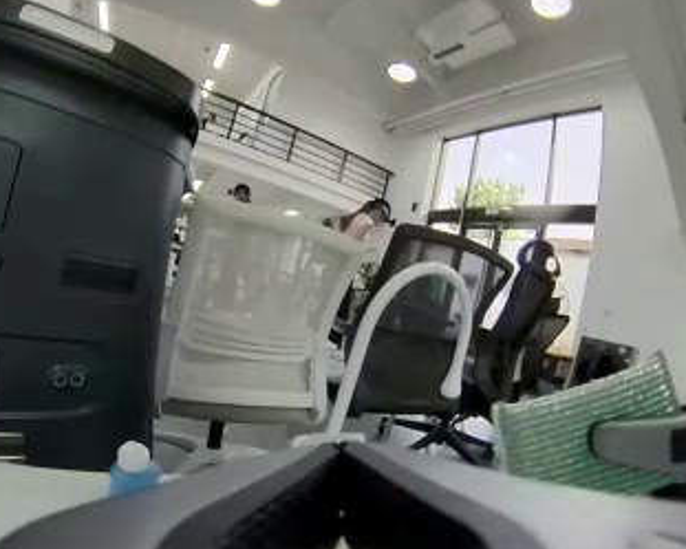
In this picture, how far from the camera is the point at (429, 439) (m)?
about 1.49 m
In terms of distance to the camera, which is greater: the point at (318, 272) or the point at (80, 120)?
the point at (318, 272)
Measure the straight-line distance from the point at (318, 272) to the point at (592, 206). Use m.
about 5.05 m
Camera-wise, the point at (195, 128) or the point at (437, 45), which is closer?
the point at (195, 128)
